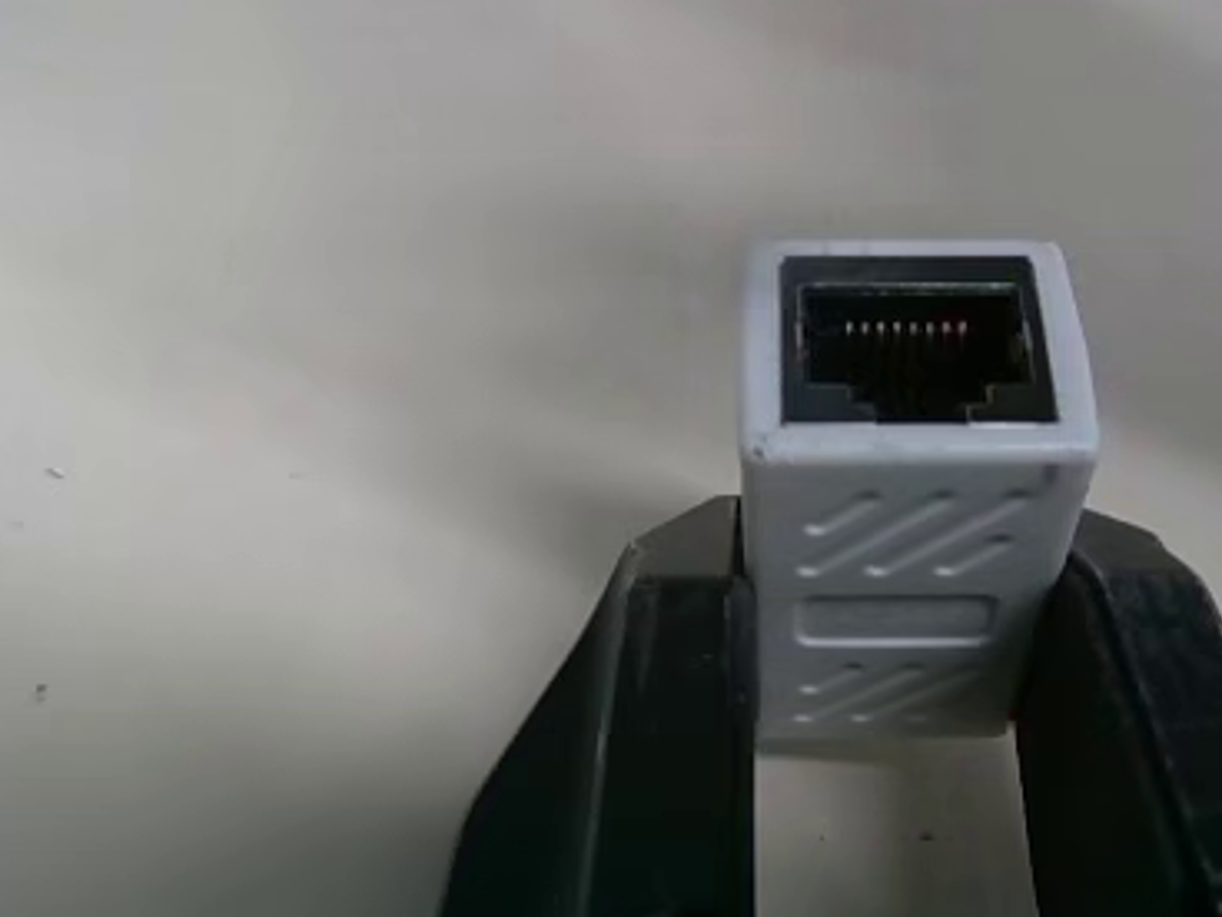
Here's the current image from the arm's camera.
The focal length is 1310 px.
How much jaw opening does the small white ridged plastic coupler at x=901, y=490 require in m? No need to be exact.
I'd estimate 0.02 metres.
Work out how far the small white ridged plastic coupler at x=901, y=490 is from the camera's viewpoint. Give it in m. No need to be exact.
Maybe 0.08 metres.
